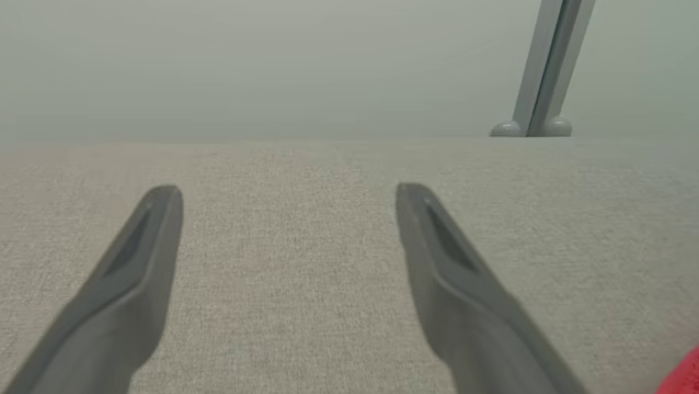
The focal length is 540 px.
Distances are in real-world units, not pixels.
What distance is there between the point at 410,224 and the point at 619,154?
1.267 ft

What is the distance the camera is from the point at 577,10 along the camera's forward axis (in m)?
0.70

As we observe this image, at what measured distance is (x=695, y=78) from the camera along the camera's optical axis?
0.77 meters

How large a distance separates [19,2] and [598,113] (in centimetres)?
77.0

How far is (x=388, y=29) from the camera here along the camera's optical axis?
663 millimetres

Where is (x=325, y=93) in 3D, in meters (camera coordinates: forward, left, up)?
(0.696, 0.031, 0.134)

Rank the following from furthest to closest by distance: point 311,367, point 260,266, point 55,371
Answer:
point 260,266
point 311,367
point 55,371

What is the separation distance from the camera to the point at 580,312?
0.889 feet

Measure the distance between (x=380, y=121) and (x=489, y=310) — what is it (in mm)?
666

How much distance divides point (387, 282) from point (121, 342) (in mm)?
213

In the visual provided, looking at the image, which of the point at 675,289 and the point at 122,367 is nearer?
the point at 122,367

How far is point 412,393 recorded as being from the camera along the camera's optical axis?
22.6 cm

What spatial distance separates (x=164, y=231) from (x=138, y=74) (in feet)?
2.02

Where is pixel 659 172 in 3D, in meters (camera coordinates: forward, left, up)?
(0.403, -0.221, 0.018)

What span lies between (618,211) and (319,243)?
0.623 ft

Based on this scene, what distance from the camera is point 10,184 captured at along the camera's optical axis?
0.35 metres

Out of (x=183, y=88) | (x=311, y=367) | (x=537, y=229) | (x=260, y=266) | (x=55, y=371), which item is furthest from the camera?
(x=183, y=88)

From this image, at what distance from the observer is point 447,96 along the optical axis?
28.70 inches

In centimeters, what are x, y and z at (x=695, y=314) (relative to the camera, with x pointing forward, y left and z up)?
(27.4, -16.6, -5.6)

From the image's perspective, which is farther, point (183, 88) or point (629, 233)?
point (183, 88)

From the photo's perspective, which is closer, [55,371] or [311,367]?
[55,371]

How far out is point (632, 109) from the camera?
79.1cm

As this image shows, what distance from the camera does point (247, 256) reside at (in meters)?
0.29
